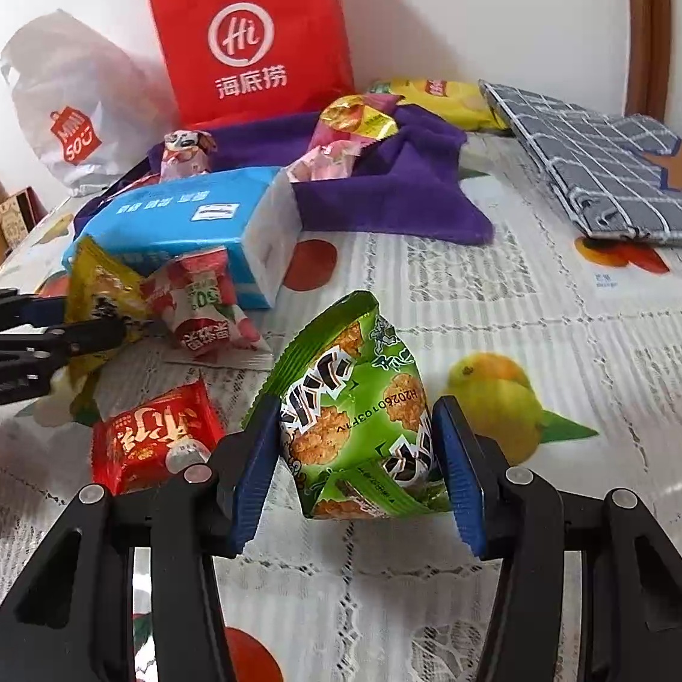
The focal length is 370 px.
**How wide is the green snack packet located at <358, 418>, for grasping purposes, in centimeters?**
roughly 4.5cm

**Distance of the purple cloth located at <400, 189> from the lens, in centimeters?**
roughly 23.8cm

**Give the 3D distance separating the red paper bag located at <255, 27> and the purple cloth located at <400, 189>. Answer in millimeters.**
roughly 294mm

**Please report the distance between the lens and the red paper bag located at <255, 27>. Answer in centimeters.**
roughly 32.0cm

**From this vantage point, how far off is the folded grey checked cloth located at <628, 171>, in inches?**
roughly 10.5in

